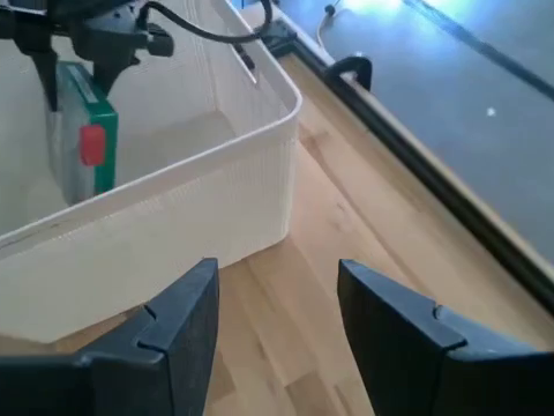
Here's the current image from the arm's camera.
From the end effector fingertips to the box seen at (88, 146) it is 29.6 cm.
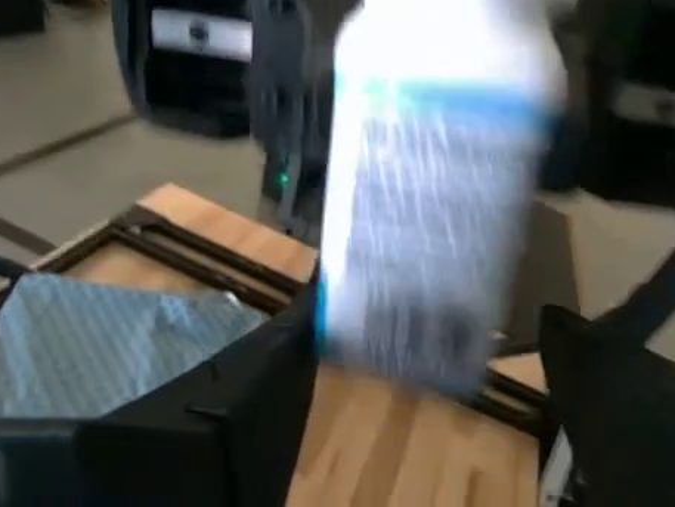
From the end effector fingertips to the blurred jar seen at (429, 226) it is 3.3 cm.
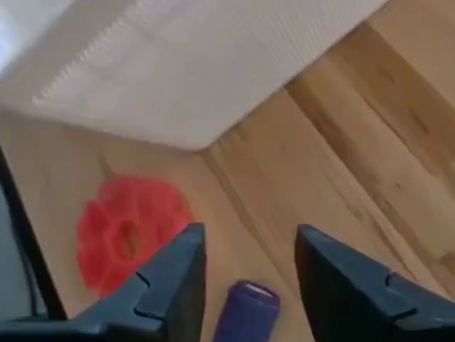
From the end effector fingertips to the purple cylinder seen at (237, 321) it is 21.8 cm.
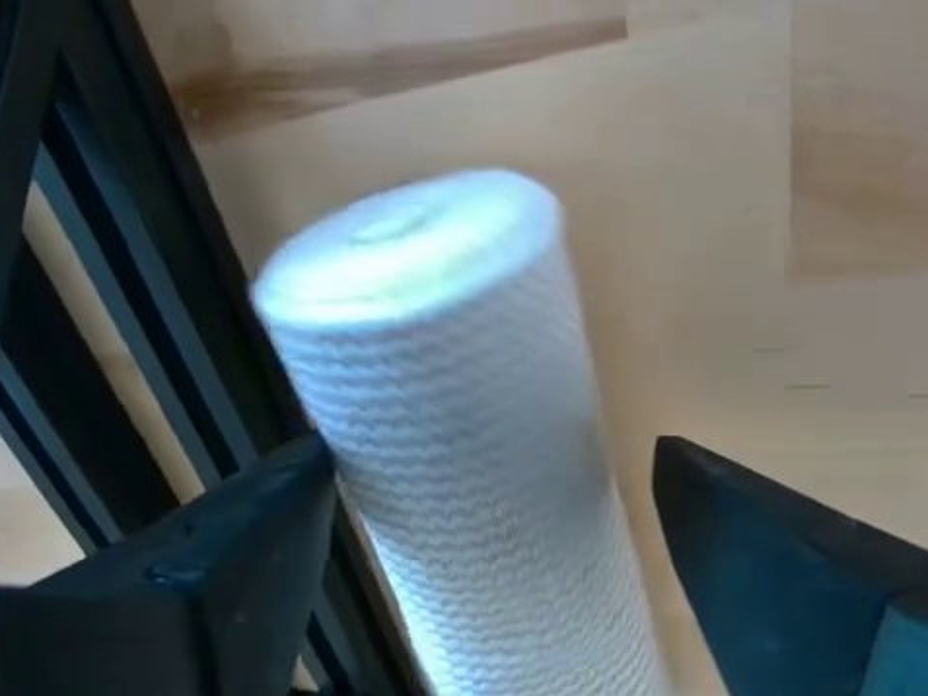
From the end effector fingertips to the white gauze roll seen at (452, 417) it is 2.8 cm.
